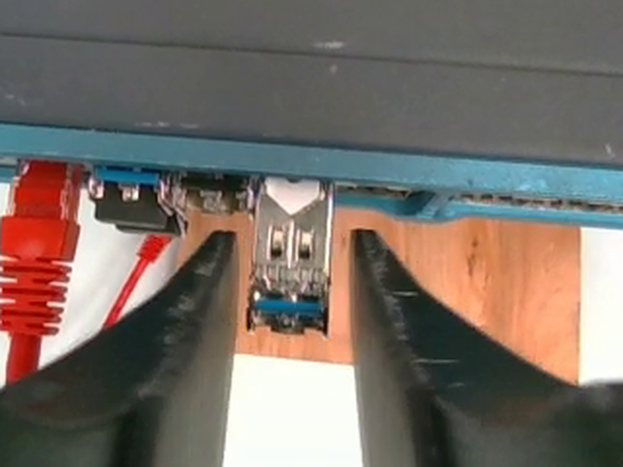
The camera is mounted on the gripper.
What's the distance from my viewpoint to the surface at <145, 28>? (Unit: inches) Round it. 5 inches
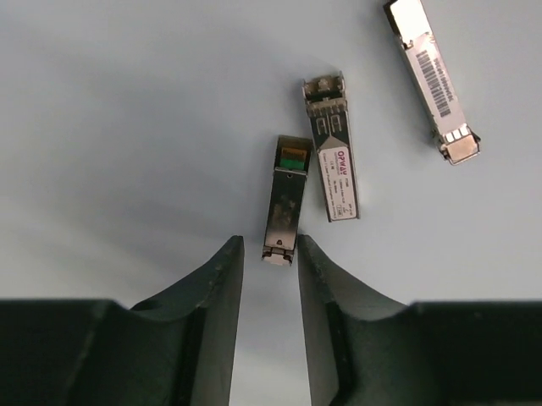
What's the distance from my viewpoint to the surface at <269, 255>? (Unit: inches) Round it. 6 inches
